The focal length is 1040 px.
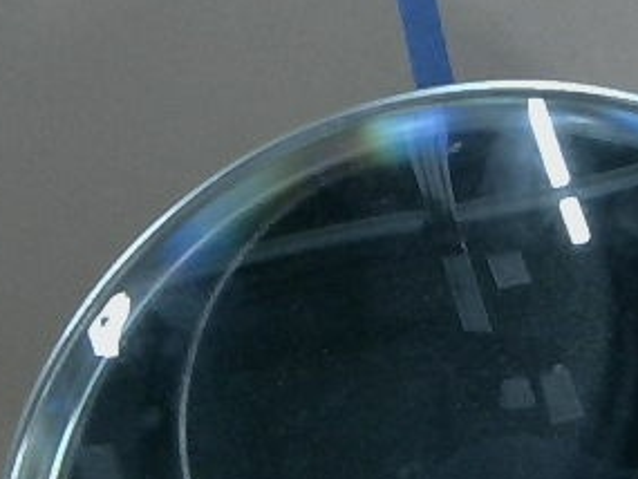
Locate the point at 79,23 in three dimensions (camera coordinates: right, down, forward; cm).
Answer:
(-6.0, -5.5, 27.1)

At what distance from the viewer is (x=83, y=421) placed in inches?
8.91

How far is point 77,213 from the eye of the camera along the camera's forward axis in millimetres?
278

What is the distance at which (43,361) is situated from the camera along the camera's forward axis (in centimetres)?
28.3

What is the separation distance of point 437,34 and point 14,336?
133 mm

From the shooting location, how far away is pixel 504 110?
208 mm

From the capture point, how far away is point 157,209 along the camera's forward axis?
275 mm

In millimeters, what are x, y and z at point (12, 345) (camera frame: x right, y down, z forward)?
(-77, 26, 284)

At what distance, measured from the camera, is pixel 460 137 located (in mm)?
212

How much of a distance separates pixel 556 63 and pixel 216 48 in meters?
0.088

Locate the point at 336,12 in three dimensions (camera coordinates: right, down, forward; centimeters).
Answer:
(0.4, -5.8, 26.6)

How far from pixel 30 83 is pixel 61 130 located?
14 mm

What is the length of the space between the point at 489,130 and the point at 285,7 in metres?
0.080

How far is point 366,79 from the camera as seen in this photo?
0.267 m

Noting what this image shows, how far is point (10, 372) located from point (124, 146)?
65 mm

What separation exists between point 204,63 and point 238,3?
0.058ft

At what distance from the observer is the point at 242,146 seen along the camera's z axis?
10.71 inches

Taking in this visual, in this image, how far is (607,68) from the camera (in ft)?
0.861
